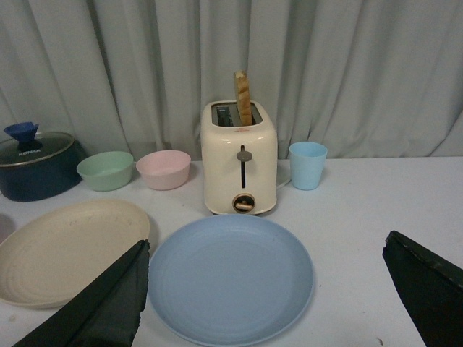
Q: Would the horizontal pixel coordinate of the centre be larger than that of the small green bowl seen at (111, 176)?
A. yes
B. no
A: A.
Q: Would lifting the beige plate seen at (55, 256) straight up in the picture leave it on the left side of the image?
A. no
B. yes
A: B.
